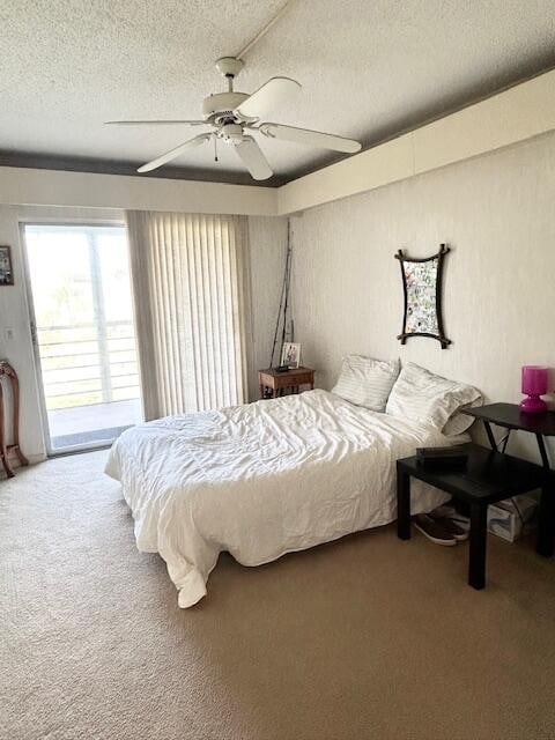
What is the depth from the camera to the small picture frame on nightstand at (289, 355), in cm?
490.2
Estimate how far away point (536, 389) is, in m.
2.65
